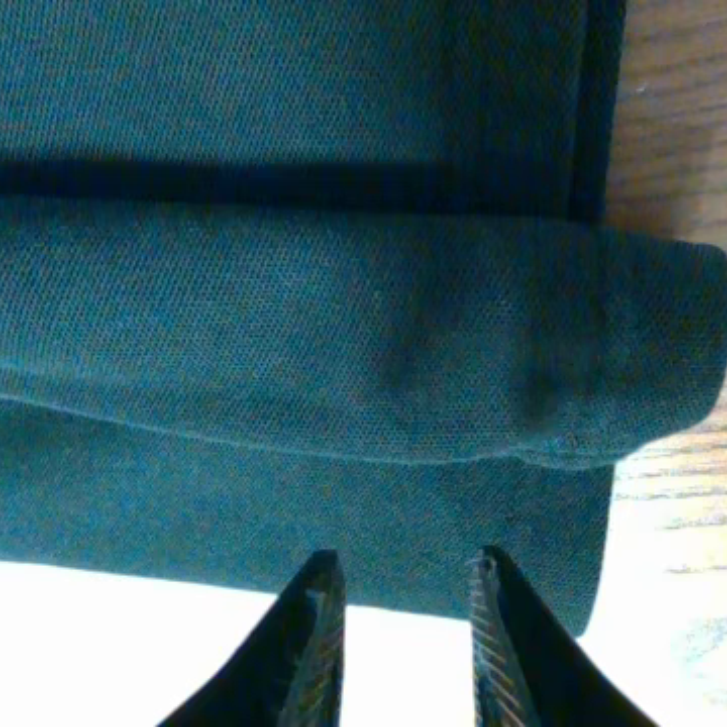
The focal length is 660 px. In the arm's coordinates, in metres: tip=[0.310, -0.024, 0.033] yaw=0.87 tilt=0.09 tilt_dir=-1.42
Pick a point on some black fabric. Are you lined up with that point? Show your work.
Black fabric: at (206, 326)
Where the gripper would land: (420, 420)
Offset right in the picture ≈ -0.034 m
Offset up in the picture ≈ 0.031 m
Picture right, in the arm's axes = (cos(yaw), sin(yaw)) = (cos(0.87), sin(0.87)) = (0.645, 0.764)
Picture up, in the arm's axes = (-sin(yaw), cos(yaw)) = (-0.764, 0.645)
Move = offset right × picture right + offset up × picture up = -0.034 × (0.645, 0.764) + 0.031 × (-0.764, 0.645) = (-0.046, -0.006) m
New position = tip + move = (0.310, -0.024) + (-0.046, -0.006) = (0.264, -0.030) m
Length of the move = √((-0.046)² + (-0.006)²) = 0.046 m
Lined up (within 0.02 m)? 0.046 ≥ 0.02, so no
